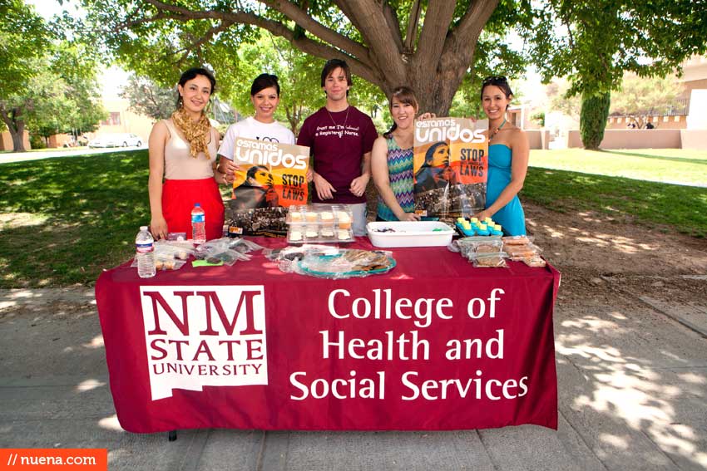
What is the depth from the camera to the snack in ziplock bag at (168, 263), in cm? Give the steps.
Edges: (155, 263), (185, 263)
Actual size across the view ≈ 17.1 cm
Size in the image = 185 - 155 = 30 px
Focal length ≈ 460 px
Distance = focal length * actual size / size in the image = 460 * 17.1 / 30 = 262.2 cm
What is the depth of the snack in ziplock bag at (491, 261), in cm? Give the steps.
Edges: (471, 260), (506, 260)
Actual size across the view ≈ 19.8 cm
Size in the image = 506 - 471 = 35 px
Distance = focal length * actual size / size in the image = 460 * 19.8 / 35 = 260.2 cm
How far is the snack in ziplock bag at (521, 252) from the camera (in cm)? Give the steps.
Edges: (506, 253), (538, 251)
Actual size across the view ≈ 19.2 cm
Size in the image = sqrt((538 - 506)^2 + (253 - 251)^2) = 32 px
Distance = focal length * actual size / size in the image = 460 * 19.2 / 32 = 276.0 cm
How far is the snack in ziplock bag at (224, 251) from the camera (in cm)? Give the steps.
Edges: (195, 249), (253, 251)
Actual size across the view ≈ 35.1 cm
Size in the image = sqrt((253 - 195)^2 + (251 - 249)^2) = 58 px
Distance = focal length * actual size / size in the image = 460 * 35.1 / 58 = 278.4 cm
